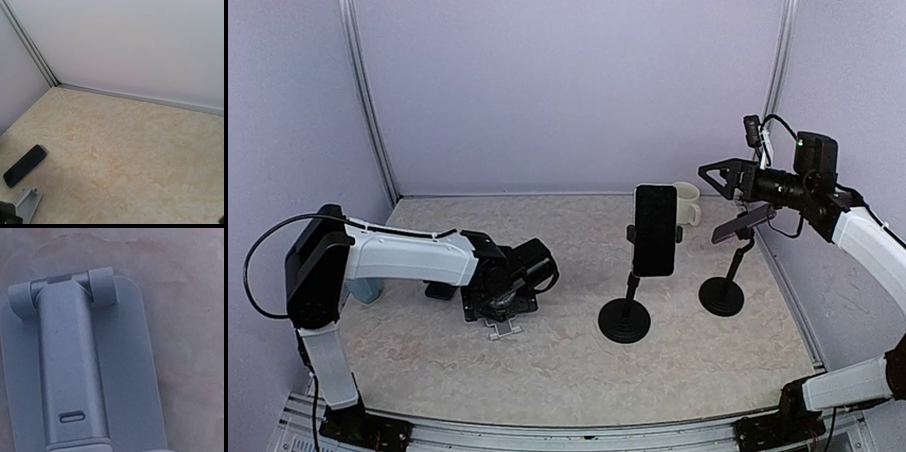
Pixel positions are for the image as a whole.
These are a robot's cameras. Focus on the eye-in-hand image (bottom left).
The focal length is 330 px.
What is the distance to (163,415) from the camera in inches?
5.63

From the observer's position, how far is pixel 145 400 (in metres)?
0.137

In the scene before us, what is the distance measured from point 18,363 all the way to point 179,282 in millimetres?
84

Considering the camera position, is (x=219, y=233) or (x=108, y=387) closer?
(x=108, y=387)

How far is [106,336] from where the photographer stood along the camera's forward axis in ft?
0.462

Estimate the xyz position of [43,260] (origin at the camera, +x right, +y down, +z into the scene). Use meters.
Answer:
(-0.034, -0.040, 0.158)

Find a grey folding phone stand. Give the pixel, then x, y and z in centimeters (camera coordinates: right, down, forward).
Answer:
(80, 419), at (-1.0, 2.6, 10.3)

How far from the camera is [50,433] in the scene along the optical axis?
103 millimetres

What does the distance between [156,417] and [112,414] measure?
19mm

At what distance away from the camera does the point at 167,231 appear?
0.522 ft

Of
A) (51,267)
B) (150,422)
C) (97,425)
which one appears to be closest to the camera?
(97,425)

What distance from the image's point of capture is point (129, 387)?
0.138 meters

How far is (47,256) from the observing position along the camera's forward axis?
6.23 inches

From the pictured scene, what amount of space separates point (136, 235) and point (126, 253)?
0.44 inches

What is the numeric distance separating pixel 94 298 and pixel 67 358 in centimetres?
3.2

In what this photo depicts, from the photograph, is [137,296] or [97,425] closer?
[97,425]

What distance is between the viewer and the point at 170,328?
0.150 meters

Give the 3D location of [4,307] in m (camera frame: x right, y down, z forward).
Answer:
(-0.049, -0.016, 0.145)
